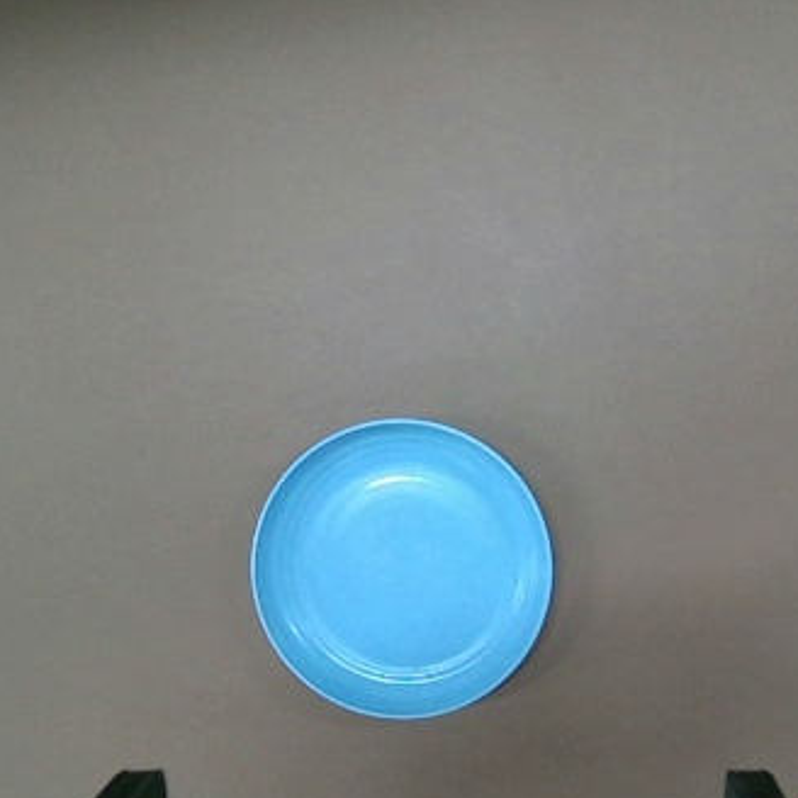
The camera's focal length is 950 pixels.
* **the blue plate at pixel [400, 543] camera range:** 63 cm
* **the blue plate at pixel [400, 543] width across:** 20 cm
